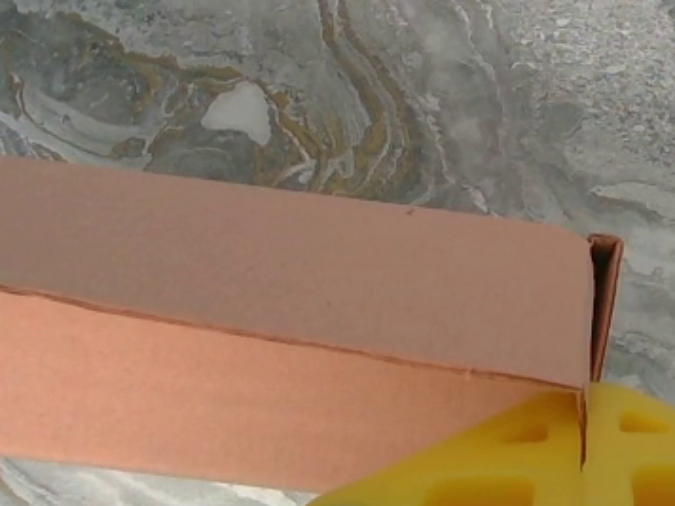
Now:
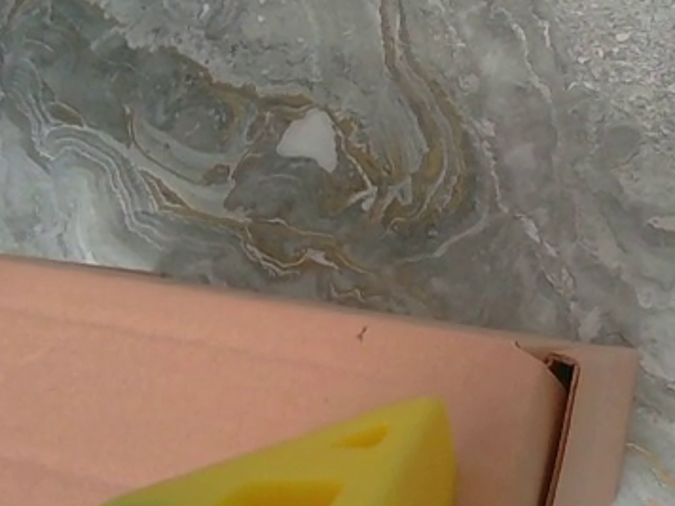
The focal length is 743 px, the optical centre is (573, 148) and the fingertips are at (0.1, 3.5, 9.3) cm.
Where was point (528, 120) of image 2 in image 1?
[472, 96]
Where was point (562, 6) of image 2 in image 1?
out of view
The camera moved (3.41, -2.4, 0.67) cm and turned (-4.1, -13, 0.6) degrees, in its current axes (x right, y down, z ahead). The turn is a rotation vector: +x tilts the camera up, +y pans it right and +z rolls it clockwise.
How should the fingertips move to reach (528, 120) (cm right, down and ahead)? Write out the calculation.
Same point in image 1: (472, 96)
Lens distortion: small
Corrected for the turn = (472, 96) rotated by (4.1, 13, -0.6) degrees = (641, 43)
Parallax in x = 641 - 528 = 113 px
Pixels from centre = 641 - 573 = 68 px
Depth = (focal length * move right - pixels from centre * move ahead) / parallax = (743 * 3.41 - 68 * 0.67) / 113 = (2533.63 - 45.56) / 113 = 2488.07 / 113 = 22.0 cm
Right of the camera = (x - centre x) * depth / focal length = (528 - 573) * 22.0 / 743 = -1.3 cm
Down from the camera = (y - centre y) * depth / focal length = (120 - 148) * 22.0 / 743 = -0.8 cm
From the fingertips = (right, down, depth) - fingertips = (-1.3, -0.8, 22.0) - (0.1, 3.5, 9.3) = (-1.4, -4.3, 12.7) cm
If I closed now, would that point be between the fingertips? no
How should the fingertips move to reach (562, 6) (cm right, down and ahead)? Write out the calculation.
Same point in image 1: out of view, so can't triangulate
Depth ≈ 22.7 cm
Right of the camera = (x - centre x) * depth / focal length = (562 - 573) * 22.7 / 743 = -0.3 cm
Down from the camera = (y - centre y) * depth / focal length = (6 - 148) * 22.7 / 743 = -4.3 cm
From the fingertips = (right, down, depth) - fingertips = (-0.3, -4.3, 22.7) - (0.1, 3.5, 9.3) = (-0.4, -7.8, 13.4) cm
If I closed now, would that point be between the fingertips? no
